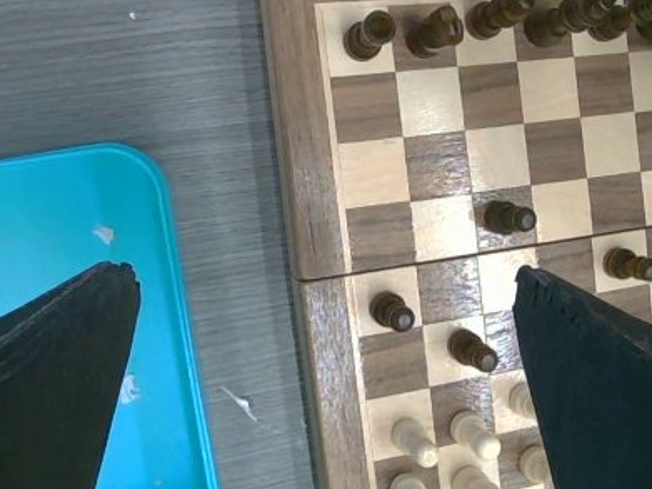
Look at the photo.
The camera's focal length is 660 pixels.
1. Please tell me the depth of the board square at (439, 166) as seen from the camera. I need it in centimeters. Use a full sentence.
The distance from the camera to the board square at (439, 166) is 30.3 centimetres.
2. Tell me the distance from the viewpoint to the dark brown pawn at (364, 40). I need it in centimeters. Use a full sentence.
Looking through the camera, the dark brown pawn at (364, 40) is about 27.2 centimetres away.
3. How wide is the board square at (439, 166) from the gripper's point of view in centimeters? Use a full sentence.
A gripper closing on the board square at (439, 166) needs an opening of about 2.9 centimetres.
